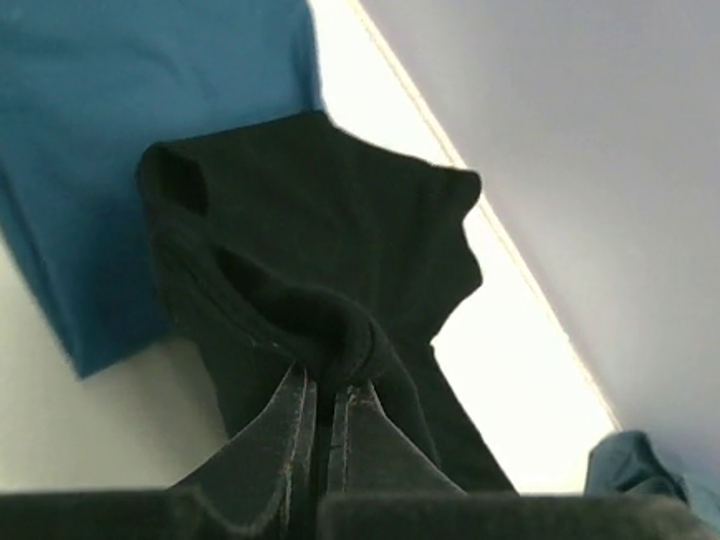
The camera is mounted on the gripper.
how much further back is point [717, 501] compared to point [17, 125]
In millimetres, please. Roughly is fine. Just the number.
339
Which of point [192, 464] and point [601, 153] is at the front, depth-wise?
point [192, 464]
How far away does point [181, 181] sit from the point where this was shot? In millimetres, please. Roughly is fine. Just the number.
402
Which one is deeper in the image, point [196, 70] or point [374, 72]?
point [374, 72]
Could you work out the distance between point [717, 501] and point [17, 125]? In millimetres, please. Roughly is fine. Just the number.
759
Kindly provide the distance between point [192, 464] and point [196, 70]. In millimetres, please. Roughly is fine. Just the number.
261
